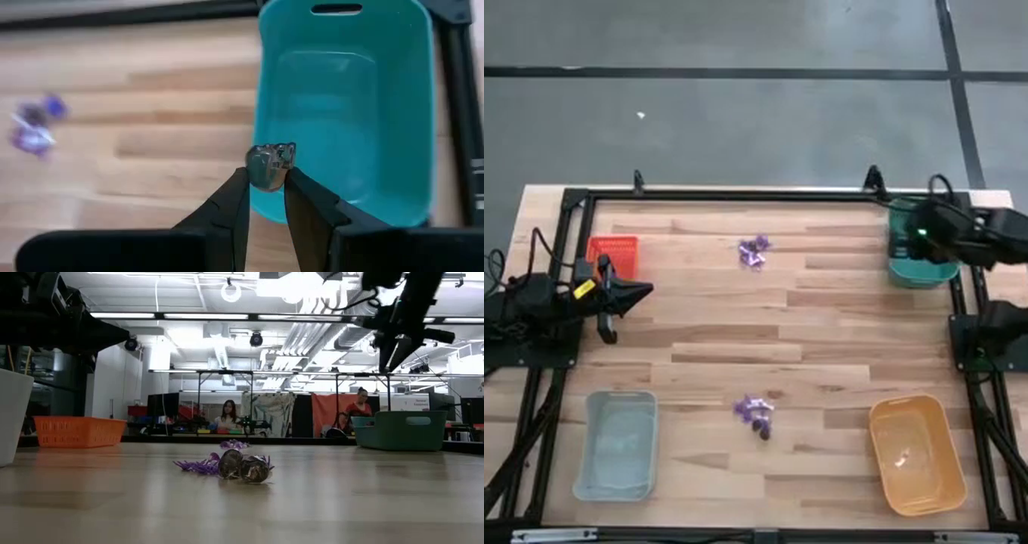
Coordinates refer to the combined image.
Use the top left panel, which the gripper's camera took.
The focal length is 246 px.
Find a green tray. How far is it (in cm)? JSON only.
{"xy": [344, 113], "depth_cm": 27.3}
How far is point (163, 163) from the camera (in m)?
0.302
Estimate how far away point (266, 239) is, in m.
0.268
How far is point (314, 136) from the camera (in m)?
0.276
